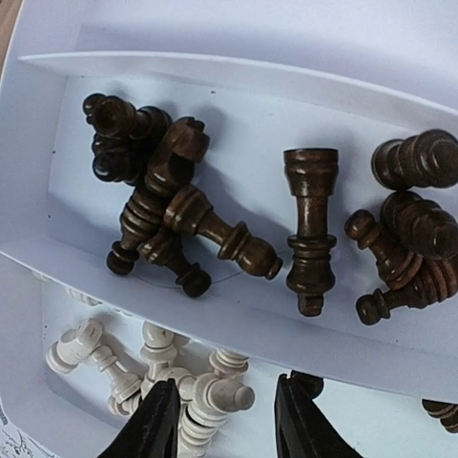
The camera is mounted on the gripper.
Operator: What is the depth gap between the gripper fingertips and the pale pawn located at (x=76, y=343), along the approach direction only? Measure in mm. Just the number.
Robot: 33
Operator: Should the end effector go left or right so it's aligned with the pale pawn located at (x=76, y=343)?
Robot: left
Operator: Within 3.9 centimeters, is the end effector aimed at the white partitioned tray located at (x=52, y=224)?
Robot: No.
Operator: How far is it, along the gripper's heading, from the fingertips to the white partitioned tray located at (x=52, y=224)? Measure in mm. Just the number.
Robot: 68
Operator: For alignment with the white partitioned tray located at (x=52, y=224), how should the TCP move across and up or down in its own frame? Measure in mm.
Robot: 82 left / 27 up
